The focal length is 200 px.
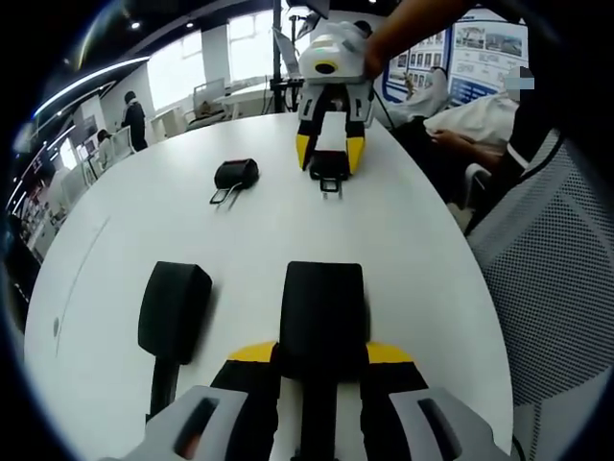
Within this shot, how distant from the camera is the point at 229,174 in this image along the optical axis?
0.770 feet

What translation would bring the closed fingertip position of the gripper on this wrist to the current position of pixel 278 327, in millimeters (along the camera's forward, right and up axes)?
(22, -32, 1)

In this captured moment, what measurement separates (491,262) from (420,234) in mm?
92

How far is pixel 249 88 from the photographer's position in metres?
1.663

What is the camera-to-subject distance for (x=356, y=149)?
0.227 metres

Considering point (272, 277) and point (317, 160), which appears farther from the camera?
point (317, 160)

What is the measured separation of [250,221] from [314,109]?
0.174 meters

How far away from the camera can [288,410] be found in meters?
0.098

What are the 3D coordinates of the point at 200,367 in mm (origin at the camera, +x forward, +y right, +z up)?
(112, -86, -88)

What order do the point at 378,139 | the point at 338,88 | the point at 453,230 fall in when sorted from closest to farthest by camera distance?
the point at 453,230, the point at 338,88, the point at 378,139

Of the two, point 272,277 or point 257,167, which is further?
point 257,167

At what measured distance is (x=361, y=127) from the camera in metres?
0.218

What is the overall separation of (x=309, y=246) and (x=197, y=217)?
0.486ft

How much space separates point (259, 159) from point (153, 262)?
0.228 metres

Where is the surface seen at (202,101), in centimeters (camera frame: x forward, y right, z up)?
(188.5, -155.0, 197.1)

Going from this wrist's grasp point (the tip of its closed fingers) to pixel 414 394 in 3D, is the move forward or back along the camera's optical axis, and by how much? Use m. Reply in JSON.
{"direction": "back", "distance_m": 0.060}

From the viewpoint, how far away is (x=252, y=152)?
1.088ft

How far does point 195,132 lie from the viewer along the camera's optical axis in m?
0.511

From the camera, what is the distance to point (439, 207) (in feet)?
0.740

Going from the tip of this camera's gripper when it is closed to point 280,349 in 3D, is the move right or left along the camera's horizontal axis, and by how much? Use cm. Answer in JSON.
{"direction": "left", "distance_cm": 2.3}

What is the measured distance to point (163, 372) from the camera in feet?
0.322

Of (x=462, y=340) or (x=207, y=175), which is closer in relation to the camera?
(x=462, y=340)

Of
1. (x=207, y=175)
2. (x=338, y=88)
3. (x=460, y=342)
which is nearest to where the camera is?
(x=460, y=342)

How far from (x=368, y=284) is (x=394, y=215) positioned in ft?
0.313

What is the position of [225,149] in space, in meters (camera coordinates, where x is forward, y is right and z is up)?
(0.355, -0.190, 0.203)

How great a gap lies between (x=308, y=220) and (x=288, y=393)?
0.522 ft

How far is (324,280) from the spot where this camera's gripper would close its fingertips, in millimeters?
39
